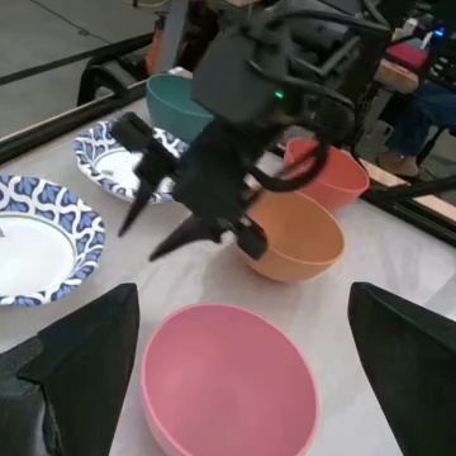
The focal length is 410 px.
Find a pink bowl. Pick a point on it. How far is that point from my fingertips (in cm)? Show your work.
Where the fingertips would meet: pixel (244, 303), depth ≈ 11.0 cm
Pink bowl: pixel (229, 394), depth ≈ 36.3 cm
Forward = object depth − fingertip depth = 36.3 − 11.0 = 25.3 cm
Right of the fingertips ≈ 1.0 cm
Down from the fingertips ≈ 12.6 cm
Straight-line distance = √(forward² + right² + down²) = √(25.3² + 1.0² + 12.6²) = 28.3 cm
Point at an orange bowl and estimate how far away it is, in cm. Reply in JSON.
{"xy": [302, 229], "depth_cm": 57.8}
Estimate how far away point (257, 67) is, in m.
0.273
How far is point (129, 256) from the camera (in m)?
0.500
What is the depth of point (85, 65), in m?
2.615
